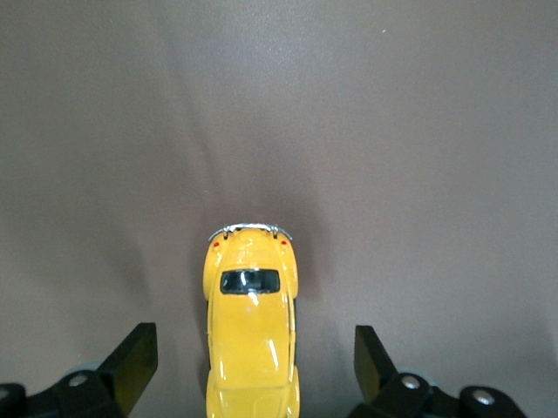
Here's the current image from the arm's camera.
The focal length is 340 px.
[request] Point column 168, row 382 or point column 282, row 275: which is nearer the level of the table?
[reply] Point column 168, row 382.
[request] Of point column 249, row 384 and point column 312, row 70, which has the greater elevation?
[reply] Point column 249, row 384.
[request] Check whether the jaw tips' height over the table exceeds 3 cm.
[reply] Nope.
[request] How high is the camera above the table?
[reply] 17.5 cm.
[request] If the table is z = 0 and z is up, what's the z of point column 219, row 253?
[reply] 2.5 cm.
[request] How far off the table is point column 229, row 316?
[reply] 3.5 cm.
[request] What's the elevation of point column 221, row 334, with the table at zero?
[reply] 3.5 cm.
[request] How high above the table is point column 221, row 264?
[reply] 2.9 cm.
